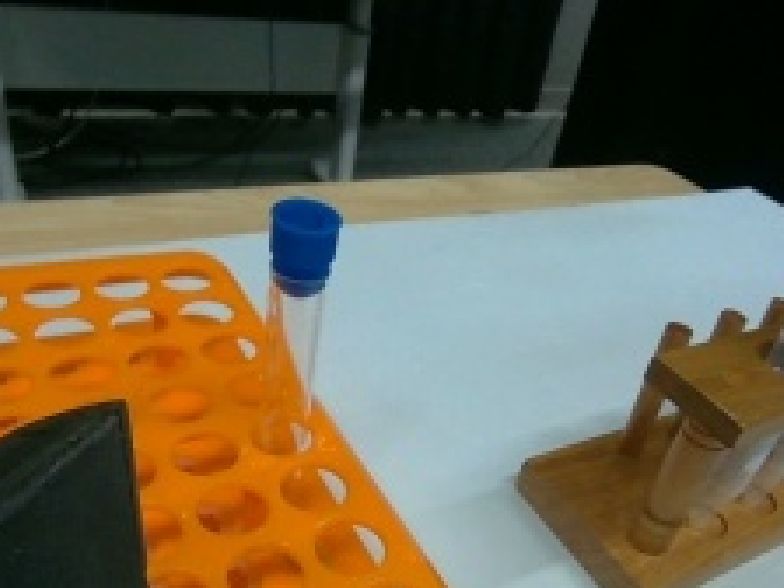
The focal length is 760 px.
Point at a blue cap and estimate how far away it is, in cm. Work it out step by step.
Pixel: (302, 218)
Endpoints: (299, 280), (309, 200)
Size in pixels = √((309 − 299)² + (280 − 200)²) = 81 px
Actual size ≈ 1.9 cm
Depth = focal length × actual size / size in pixels = 760 × 1.9 / 81 = 17.8 cm
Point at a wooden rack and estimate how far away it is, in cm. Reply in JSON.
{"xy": [593, 481], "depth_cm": 28.1}
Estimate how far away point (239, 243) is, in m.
0.40
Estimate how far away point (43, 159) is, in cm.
174.7
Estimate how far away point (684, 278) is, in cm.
47.2
